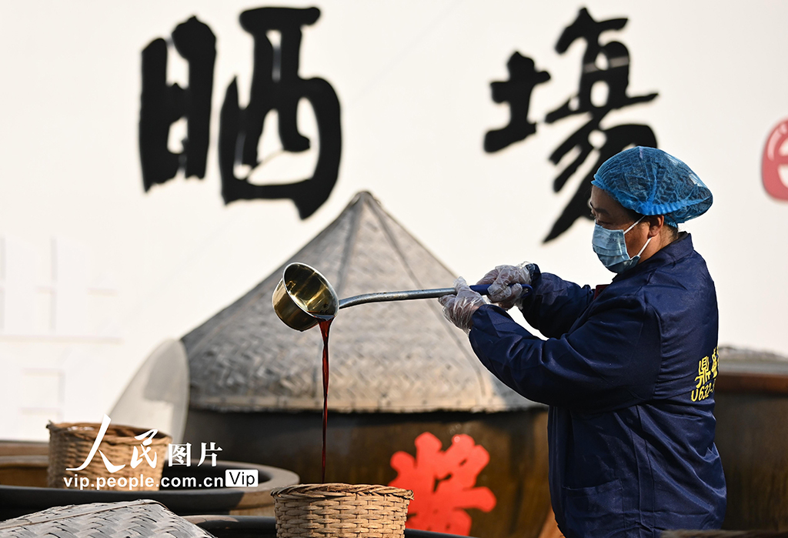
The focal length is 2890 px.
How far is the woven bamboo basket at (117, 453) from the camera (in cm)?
846.6
